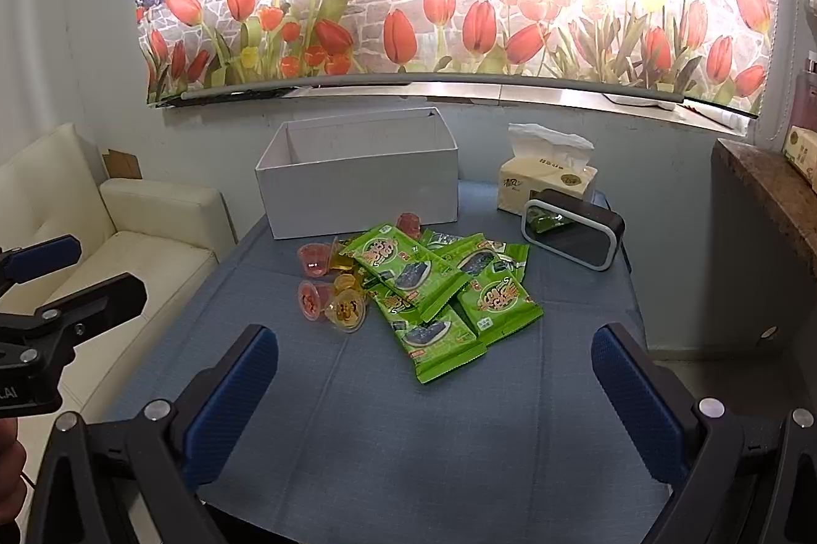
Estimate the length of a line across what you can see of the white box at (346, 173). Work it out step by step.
Real size ~ 28.2 cm
Opposite edges: (259, 183), (457, 161)
Size in the image = sqrt((457 - 259)**2 + (183 - 161)**2) = 199 px
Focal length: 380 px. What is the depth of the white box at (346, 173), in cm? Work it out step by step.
Distance = focal length * real size / size in the image = 380 * 28.2 / 199 = 53.8 cm
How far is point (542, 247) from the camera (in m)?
0.517
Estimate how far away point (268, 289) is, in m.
0.460
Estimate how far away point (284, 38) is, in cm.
65.9
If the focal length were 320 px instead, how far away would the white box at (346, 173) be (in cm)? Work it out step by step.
Distance = focal length * real size / size in the image = 320 * 28.2 / 199 = 45.3 cm
